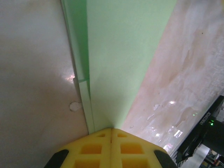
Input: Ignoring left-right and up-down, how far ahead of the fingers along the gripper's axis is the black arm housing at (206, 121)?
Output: About 6.4in.
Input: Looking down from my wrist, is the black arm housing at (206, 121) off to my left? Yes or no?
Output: No.
